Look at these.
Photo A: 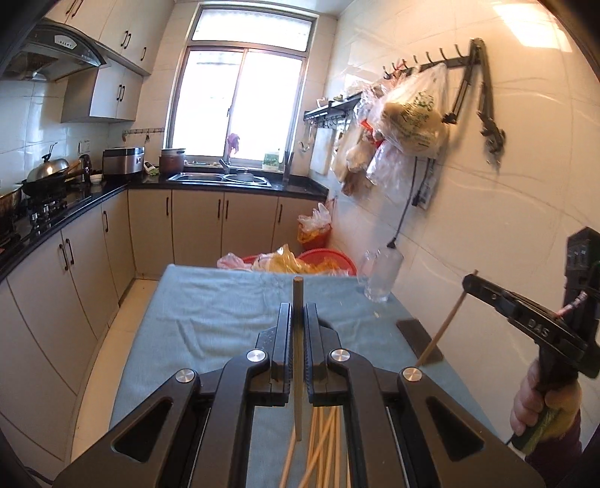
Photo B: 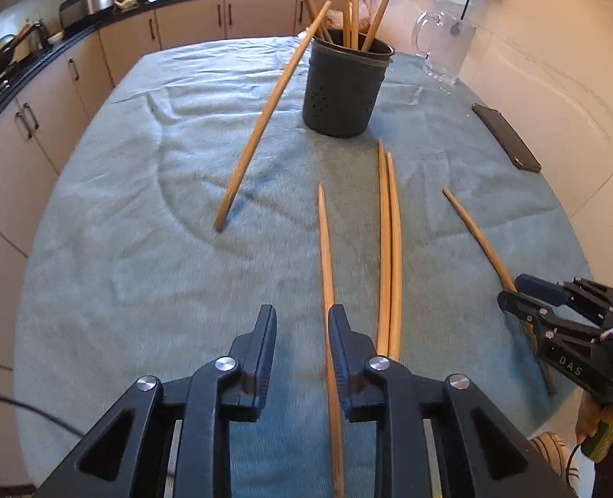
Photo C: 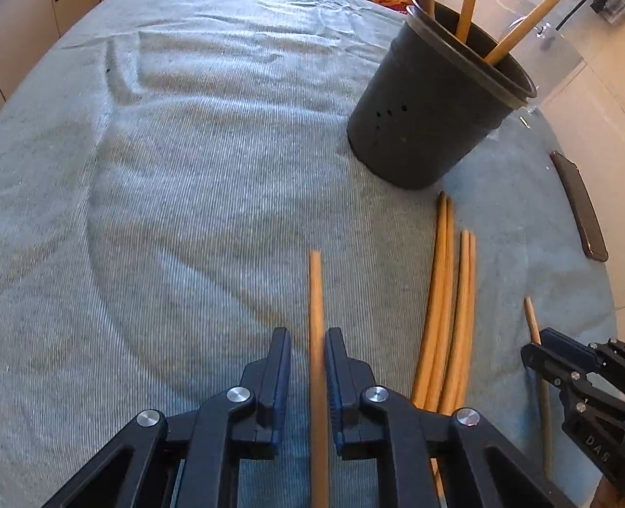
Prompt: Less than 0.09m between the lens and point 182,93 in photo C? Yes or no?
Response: No.

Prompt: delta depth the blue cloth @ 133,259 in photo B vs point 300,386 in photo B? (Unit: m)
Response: 0.025m.

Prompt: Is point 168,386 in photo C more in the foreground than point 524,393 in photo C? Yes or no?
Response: Yes.

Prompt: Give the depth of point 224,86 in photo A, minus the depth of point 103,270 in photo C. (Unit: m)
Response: 1.494m.

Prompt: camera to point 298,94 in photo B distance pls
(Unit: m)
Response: 0.296m.

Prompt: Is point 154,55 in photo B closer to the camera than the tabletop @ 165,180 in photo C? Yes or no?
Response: No.

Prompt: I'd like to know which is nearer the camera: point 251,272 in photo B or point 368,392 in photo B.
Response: Point 368,392 in photo B.

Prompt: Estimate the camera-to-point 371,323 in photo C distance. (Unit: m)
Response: 0.142m.

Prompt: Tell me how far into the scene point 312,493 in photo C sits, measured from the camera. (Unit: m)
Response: 0.099m.

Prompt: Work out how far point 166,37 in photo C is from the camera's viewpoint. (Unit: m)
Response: 0.183m.

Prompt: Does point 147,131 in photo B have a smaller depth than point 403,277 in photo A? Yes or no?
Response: Yes.

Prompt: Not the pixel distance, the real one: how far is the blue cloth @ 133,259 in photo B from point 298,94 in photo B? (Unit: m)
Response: 0.269m.

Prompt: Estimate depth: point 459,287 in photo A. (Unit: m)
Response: 0.556m.

